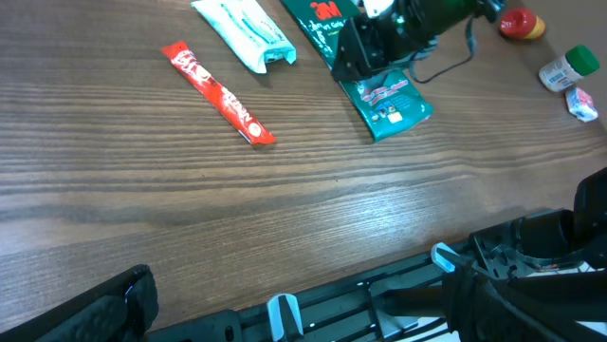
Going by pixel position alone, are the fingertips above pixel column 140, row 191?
No.
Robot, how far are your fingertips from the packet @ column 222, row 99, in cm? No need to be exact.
About 27 cm from the packet @ column 222, row 99.
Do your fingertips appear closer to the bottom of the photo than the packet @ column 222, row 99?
Yes.
